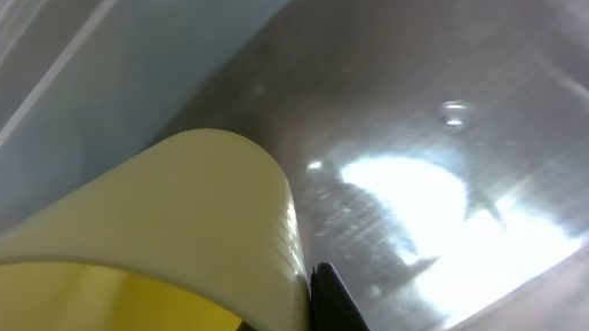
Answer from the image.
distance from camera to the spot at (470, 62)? around 14.4 cm
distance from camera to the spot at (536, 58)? around 14.0 cm
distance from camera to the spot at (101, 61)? around 16.7 cm
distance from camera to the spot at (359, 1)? around 14.3 cm
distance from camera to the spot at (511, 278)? around 16.7 cm
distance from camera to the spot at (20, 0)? around 16.4 cm
